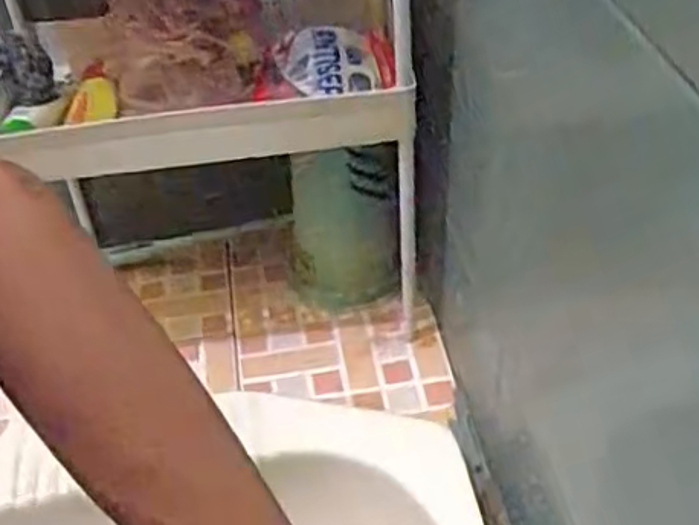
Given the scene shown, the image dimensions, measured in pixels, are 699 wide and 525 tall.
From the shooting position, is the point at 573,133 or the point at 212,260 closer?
the point at 573,133

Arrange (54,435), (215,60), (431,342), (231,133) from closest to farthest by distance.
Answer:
(54,435) → (231,133) → (215,60) → (431,342)

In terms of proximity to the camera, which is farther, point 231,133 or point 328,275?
point 328,275

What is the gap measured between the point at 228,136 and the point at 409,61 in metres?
0.15

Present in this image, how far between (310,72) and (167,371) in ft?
1.56

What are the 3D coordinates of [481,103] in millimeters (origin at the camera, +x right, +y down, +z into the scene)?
(105, -127, 725)

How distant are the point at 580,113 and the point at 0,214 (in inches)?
20.31

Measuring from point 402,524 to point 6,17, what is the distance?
0.59 meters

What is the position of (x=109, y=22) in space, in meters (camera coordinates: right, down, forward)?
(-0.216, -0.216, 0.794)

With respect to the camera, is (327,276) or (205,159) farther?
(327,276)

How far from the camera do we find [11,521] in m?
0.70

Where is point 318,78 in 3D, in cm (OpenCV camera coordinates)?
(-2.7, -15.6, 76.2)

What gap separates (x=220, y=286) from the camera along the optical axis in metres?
0.95

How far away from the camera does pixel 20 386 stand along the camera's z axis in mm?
325

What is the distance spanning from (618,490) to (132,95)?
529 millimetres

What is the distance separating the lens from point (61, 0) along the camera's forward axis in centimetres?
83.1

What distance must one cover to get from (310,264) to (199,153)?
0.24m

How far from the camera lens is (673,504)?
65.8 cm

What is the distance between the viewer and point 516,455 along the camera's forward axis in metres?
0.75

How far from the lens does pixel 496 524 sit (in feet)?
2.30

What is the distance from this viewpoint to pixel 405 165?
0.74m

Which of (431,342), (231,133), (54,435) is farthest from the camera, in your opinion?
(431,342)

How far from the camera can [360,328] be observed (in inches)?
34.70
